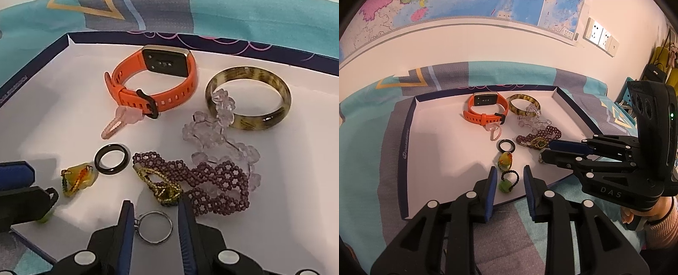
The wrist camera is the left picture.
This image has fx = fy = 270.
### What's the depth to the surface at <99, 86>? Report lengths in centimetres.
About 22.3 cm

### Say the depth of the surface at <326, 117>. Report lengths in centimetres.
About 16.5 cm

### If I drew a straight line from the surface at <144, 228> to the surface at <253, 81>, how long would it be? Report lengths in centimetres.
About 13.9 cm

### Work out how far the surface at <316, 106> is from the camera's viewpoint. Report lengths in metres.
About 0.173 m

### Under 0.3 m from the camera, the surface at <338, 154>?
Yep

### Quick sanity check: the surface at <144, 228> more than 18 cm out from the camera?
Nope

